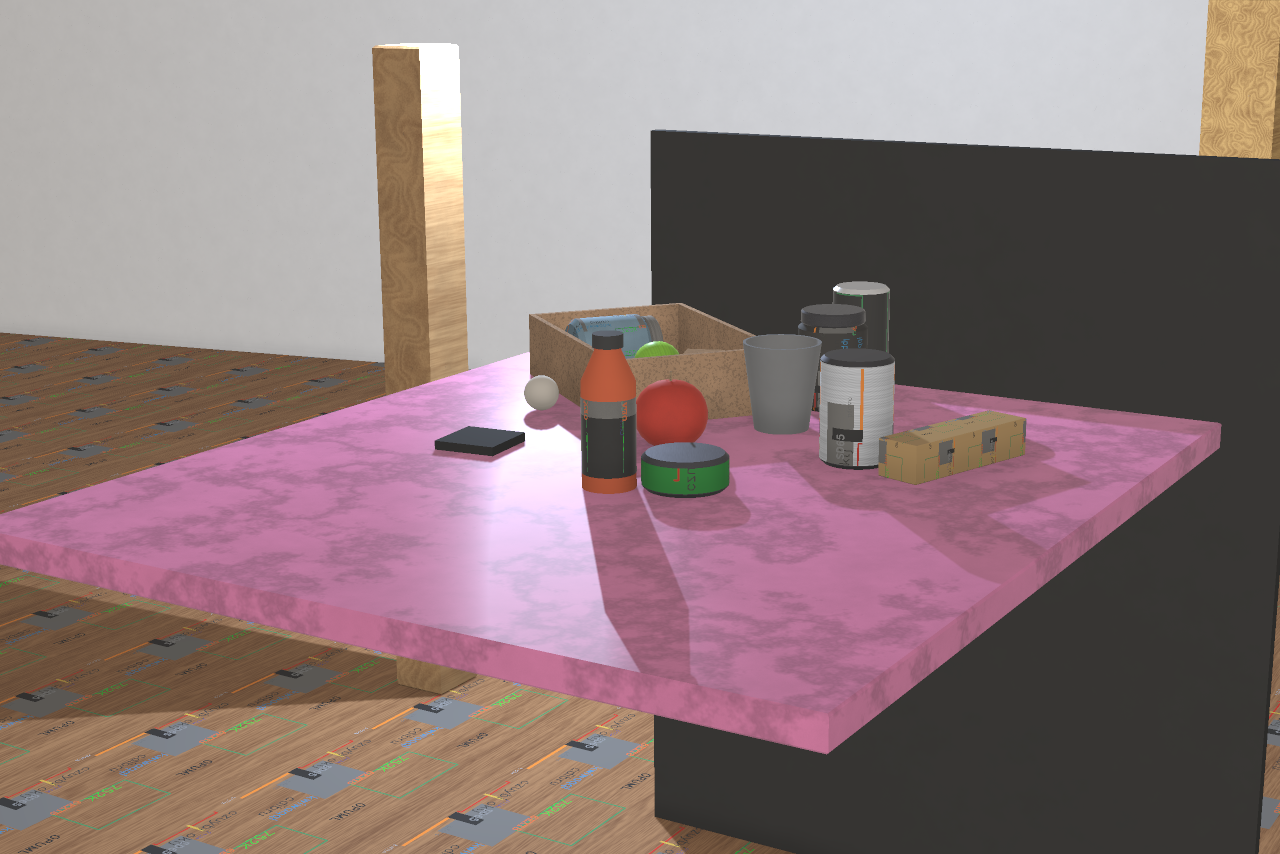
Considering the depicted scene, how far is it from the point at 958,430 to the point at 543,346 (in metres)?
0.590

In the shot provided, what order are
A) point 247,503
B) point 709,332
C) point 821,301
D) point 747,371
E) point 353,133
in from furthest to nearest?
point 353,133
point 821,301
point 709,332
point 747,371
point 247,503

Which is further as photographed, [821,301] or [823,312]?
[821,301]

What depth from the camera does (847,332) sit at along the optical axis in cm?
213.5

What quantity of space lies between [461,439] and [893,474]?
0.455 metres

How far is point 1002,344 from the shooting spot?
2.501m

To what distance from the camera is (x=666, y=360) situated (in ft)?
6.889

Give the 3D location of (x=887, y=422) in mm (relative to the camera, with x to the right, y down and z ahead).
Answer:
(246, -4, 1921)

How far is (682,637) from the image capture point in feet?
4.786

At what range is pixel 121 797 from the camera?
3046 mm

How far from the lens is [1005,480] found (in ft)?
6.172

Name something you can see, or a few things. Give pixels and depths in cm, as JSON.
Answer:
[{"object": "box", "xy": [951, 447], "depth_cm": 189.2}, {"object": "ball", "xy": [541, 392], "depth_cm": 216.0}]

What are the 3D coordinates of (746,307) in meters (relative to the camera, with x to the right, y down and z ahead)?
(0.148, -0.167, 2.691)

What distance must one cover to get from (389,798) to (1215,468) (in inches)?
54.64

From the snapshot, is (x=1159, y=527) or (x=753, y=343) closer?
(x=753, y=343)

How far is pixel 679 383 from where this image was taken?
199.2cm

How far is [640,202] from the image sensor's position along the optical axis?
579.8 cm

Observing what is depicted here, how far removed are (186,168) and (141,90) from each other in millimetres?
296
